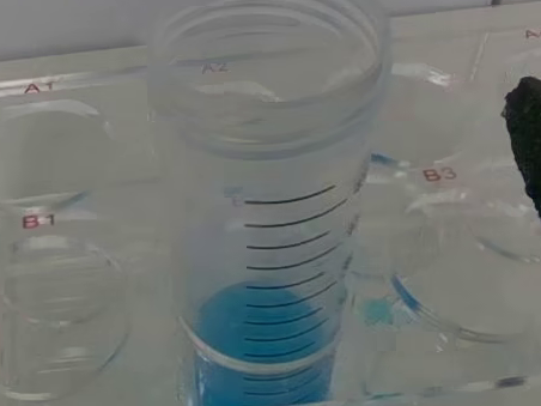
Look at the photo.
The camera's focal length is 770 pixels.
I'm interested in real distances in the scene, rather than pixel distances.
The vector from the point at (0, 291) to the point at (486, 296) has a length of 13 centimeters.
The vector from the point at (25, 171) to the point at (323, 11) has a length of 12 centimeters.
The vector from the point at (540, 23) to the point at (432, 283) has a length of 13 centimeters.
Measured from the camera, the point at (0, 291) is 21 centimeters away.
